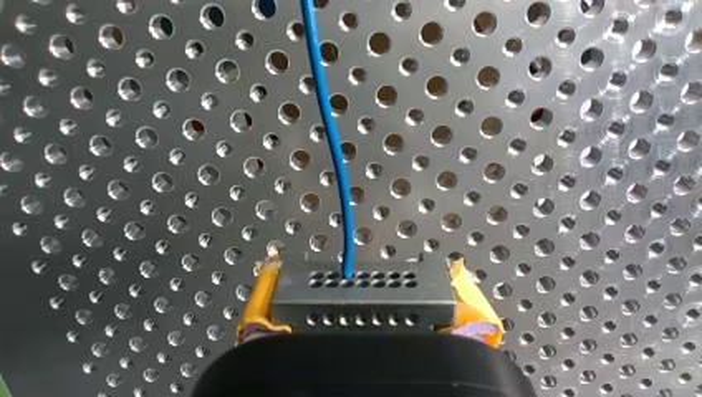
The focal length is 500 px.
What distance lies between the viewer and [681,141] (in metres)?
0.212

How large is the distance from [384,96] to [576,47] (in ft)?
0.248

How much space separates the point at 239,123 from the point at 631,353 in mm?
221

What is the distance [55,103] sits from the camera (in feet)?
0.660

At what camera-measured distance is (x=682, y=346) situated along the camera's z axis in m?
0.252

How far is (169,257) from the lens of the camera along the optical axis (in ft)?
0.755

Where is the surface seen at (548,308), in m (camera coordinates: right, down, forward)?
(0.094, 0.046, 0.241)

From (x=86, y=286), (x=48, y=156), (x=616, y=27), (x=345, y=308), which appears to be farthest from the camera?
(x=86, y=286)

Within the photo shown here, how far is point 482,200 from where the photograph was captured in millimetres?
218

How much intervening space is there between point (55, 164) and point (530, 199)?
0.204m

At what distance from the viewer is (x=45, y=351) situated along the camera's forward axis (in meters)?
0.252

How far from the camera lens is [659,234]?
0.740ft

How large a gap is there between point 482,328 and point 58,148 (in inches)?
7.53

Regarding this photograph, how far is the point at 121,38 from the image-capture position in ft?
0.643

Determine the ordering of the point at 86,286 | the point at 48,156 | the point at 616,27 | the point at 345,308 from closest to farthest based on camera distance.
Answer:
the point at 345,308 < the point at 616,27 < the point at 48,156 < the point at 86,286

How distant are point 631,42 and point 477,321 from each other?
145 mm

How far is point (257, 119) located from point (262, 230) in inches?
1.99

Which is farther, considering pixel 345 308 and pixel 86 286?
pixel 86 286

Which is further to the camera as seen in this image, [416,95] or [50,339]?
[50,339]

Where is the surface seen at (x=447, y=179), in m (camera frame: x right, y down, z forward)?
(0.042, -0.015, 0.221)

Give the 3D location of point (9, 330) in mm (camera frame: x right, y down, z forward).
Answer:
(-170, 58, 247)

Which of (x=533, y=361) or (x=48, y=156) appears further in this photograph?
(x=533, y=361)

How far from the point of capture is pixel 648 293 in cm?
23.8
